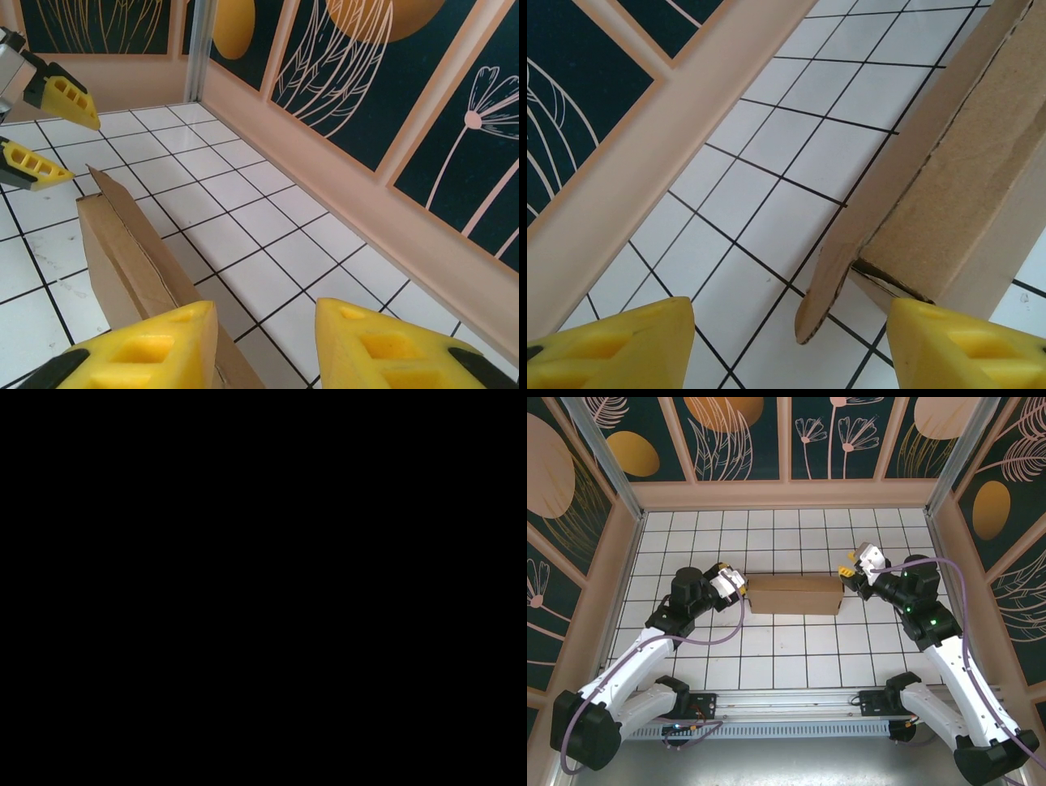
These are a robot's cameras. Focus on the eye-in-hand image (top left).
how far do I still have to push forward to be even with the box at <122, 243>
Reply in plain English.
Close to 17.7 centimeters.
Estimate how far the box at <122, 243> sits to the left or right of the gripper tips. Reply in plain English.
13.0 centimeters left or so.
